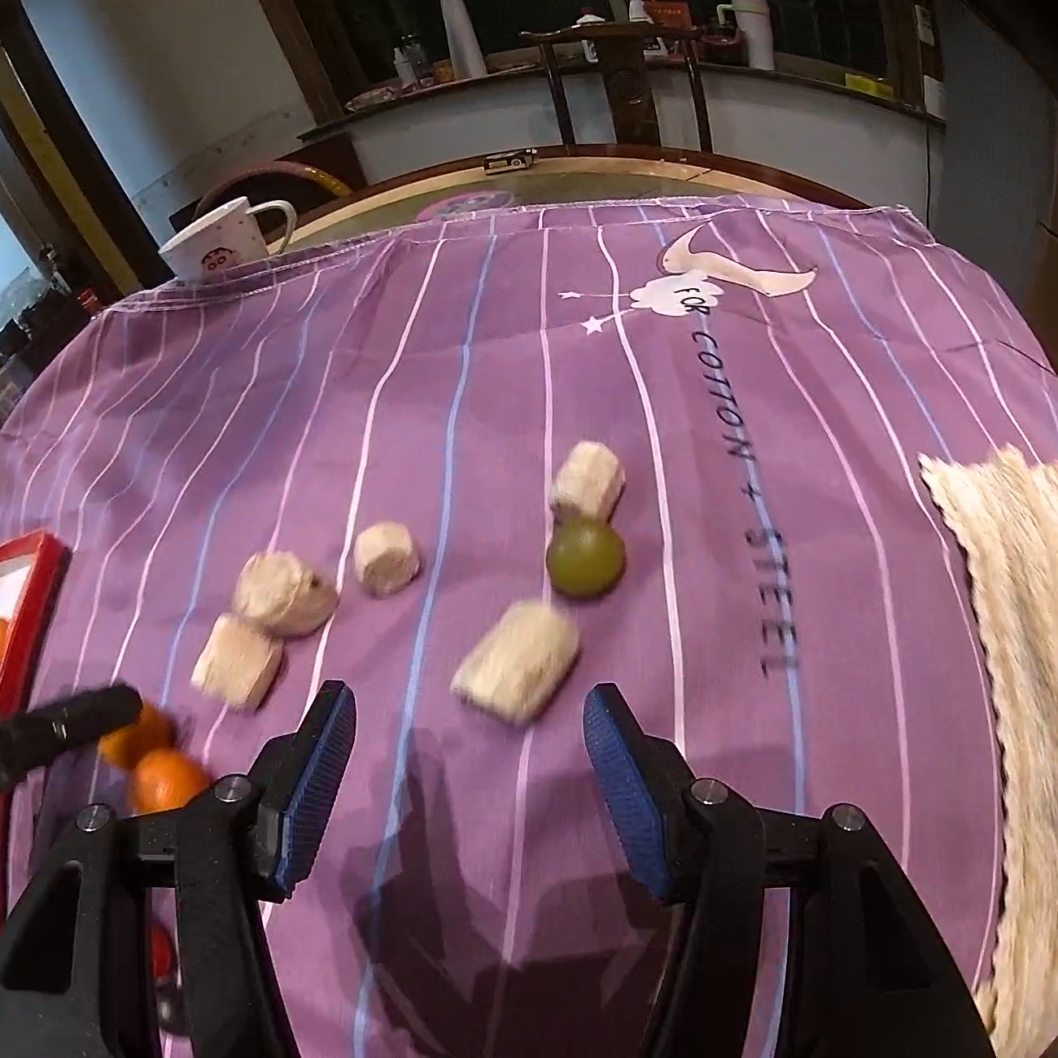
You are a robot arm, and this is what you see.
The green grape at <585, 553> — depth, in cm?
about 15.9 centimeters

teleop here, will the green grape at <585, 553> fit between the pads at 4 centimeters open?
yes

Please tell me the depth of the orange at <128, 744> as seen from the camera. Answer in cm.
about 16.0 centimeters

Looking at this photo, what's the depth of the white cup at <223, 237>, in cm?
about 34.7 centimeters

